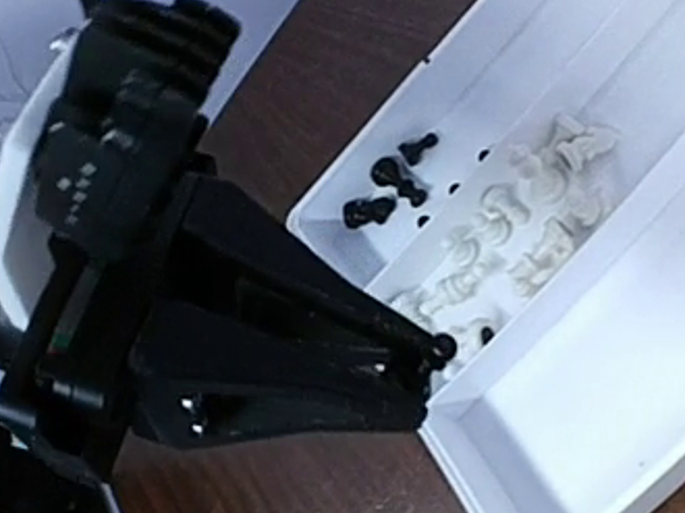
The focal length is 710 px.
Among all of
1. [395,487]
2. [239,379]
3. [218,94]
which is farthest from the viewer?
[218,94]

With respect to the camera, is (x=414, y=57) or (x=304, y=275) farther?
(x=414, y=57)

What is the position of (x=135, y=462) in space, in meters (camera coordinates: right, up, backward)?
(-0.162, -0.163, -0.526)

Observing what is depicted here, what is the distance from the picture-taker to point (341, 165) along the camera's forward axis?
16.96 inches

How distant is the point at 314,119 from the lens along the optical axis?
0.532m

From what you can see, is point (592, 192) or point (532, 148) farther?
point (532, 148)

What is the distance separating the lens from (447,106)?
43.6 centimetres

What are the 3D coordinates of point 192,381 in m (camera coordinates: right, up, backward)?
(-0.035, -0.029, -0.161)

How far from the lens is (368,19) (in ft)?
1.753

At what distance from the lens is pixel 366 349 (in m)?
0.199

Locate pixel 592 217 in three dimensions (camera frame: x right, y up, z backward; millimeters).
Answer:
(126, 20, -342)

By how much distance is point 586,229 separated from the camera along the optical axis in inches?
13.56

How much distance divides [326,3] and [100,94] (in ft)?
1.690

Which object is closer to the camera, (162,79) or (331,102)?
(162,79)

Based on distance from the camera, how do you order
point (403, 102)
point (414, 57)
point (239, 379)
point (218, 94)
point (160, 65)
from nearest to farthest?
point (160, 65) → point (239, 379) → point (403, 102) → point (414, 57) → point (218, 94)

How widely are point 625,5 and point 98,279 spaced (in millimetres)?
313

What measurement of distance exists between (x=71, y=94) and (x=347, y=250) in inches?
13.65

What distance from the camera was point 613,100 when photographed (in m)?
0.361

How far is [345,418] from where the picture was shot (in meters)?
0.187

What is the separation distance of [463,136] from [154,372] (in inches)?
12.11

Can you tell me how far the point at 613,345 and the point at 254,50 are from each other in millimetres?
447

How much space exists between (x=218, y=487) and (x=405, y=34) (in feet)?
1.137

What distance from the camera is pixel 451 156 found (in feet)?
1.391
